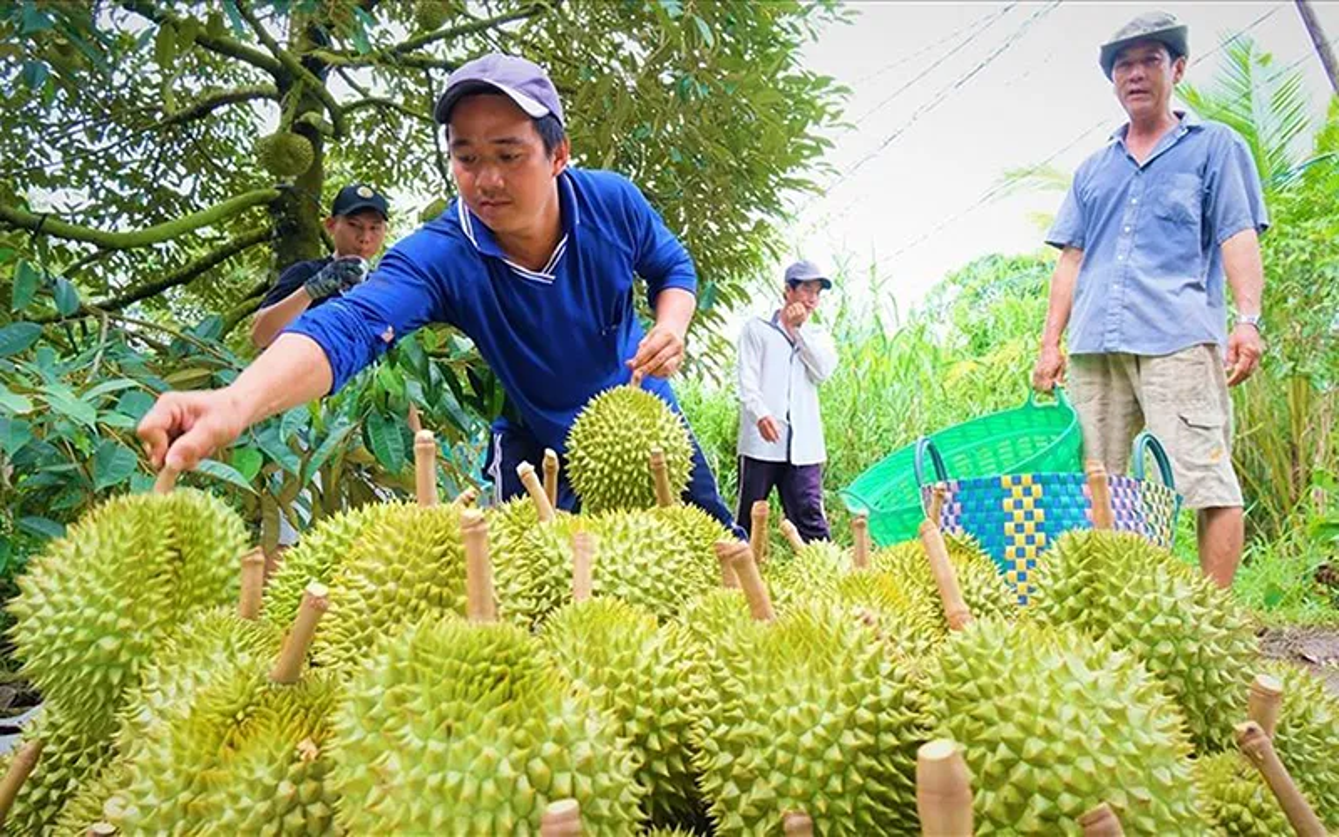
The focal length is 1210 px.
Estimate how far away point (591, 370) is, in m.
2.163
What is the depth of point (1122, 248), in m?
2.931
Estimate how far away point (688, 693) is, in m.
1.162
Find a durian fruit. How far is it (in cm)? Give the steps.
Position in the image: (1154, 621)
Edges: (1056, 541), (1244, 695)
Span in pixels = √((1244 - 1056)² + (695 - 541)²) = 243 px
Real span ≈ 24.7 cm
Distance from the camera = focal length × real span / span in pixels = 1210 × 24.7 / 243 = 123.0 cm
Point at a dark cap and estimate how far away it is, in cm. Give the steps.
Position in the image: (502, 82)
Edges: (447, 84), (556, 89)
Span in pixels = √((556 - 447)² + (89 - 84)²) = 109 px
Real span ≈ 16.4 cm
Distance from the camera = focal length × real span / span in pixels = 1210 × 16.4 / 109 = 182.1 cm
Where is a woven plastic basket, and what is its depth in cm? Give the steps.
Position in the image: (1048, 508)
Edges: (928, 508), (1179, 501)
Span in pixels = √((1179 - 928)² + (508 - 501)²) = 251 px
Real span ≈ 44.0 cm
Distance from the camera = focal length × real span / span in pixels = 1210 × 44.0 / 251 = 212.1 cm
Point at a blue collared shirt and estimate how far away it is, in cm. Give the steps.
Position in the image: (516, 302)
Edges: (288, 328), (693, 275)
Span in pixels = √((693 - 288)² + (328 - 275)²) = 408 px
Real span ≈ 71.0 cm
Distance from the camera = focal length × real span / span in pixels = 1210 × 71.0 / 408 = 210.6 cm
